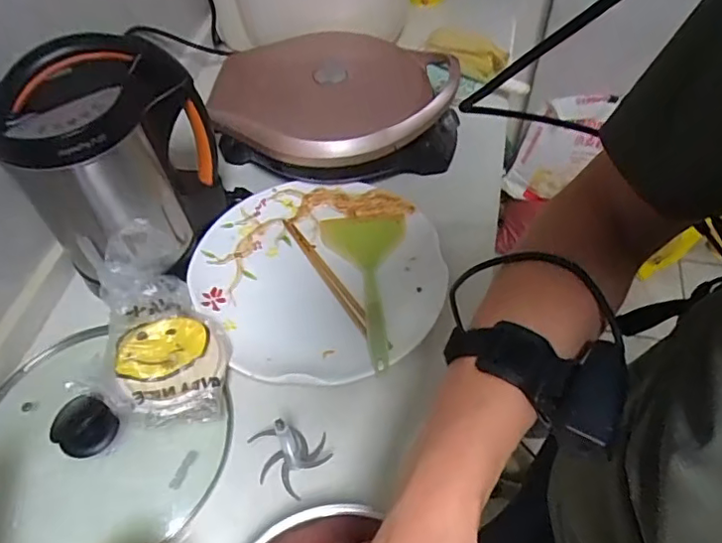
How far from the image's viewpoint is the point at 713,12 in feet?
0.97

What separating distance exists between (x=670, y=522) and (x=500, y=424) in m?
0.10

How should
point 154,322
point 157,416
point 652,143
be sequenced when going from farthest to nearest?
point 154,322
point 157,416
point 652,143

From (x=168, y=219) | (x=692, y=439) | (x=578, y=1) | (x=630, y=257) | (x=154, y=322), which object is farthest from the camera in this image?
(x=578, y=1)

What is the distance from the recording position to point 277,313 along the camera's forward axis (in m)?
0.71

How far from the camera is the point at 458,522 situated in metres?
0.28

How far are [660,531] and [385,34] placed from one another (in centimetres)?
103.5

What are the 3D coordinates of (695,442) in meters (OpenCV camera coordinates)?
(0.174, 0.089, 0.288)

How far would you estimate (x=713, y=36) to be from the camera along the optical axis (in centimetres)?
29.8

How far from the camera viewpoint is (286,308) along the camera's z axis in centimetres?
71.4

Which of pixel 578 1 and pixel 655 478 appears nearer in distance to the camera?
pixel 655 478

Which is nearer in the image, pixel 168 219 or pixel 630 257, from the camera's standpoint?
pixel 630 257

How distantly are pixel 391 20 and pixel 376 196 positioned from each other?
18.42 inches

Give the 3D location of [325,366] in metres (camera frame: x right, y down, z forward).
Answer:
(-0.040, 0.109, 0.644)

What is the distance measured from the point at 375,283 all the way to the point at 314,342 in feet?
0.37

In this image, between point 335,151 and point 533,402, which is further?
point 335,151

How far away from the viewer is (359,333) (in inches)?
26.56

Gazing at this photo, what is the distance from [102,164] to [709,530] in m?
0.59

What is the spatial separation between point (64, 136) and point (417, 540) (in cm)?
48.8

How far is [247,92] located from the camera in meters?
0.96

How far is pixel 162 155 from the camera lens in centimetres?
68.5

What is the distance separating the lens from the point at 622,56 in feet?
4.59

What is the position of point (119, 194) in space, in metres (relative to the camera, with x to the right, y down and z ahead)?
(-0.266, -0.085, 0.630)
